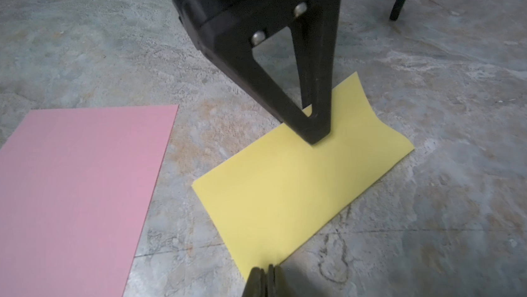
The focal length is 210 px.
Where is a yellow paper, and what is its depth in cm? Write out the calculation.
Pixel: (277, 191)
Edges: (220, 233), (383, 123)
Size in the image = sqrt((383 - 220)**2 + (233 - 123)**2) = 197 px
Real size ~ 11.7 cm
Distance = focal length * real size / size in the image = 210 * 11.7 / 197 = 12.5 cm
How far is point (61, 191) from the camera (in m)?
0.13
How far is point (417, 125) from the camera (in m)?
0.14
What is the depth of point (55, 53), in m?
0.21
